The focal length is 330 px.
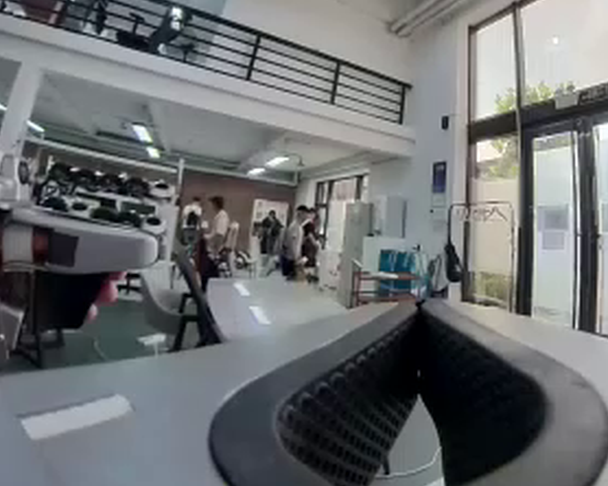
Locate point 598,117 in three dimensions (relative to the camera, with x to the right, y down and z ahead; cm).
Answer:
(292.8, -112.7, 226.6)

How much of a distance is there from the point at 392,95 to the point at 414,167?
1314 millimetres

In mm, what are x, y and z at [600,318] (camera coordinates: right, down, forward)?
(2726, 956, 2443)

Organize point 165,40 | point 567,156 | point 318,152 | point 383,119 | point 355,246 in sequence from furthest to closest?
point 318,152 → point 355,246 → point 383,119 → point 165,40 → point 567,156

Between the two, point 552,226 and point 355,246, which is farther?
point 355,246

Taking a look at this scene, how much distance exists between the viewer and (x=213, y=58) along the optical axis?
13.678 ft

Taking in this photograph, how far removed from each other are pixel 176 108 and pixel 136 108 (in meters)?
1.50

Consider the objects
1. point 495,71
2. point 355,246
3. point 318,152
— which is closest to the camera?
point 495,71

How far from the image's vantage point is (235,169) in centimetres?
818.4

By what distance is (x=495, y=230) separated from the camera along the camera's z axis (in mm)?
3661

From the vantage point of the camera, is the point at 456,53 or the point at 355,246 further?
the point at 355,246

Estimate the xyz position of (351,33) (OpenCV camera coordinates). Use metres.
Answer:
(0.597, -3.360, 4.654)

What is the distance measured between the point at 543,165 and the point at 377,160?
3.29 m

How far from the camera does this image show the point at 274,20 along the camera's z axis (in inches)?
169.68

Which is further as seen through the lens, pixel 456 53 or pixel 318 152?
pixel 318 152

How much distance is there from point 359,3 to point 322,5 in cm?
71.3

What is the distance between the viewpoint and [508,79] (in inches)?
132.79

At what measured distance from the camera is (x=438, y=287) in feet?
13.20

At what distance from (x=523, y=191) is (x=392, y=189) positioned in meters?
2.44

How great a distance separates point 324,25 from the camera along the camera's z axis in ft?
14.86

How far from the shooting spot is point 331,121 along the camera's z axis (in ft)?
14.60

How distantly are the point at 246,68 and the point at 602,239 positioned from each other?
4.85 m

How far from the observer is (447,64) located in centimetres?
411.1
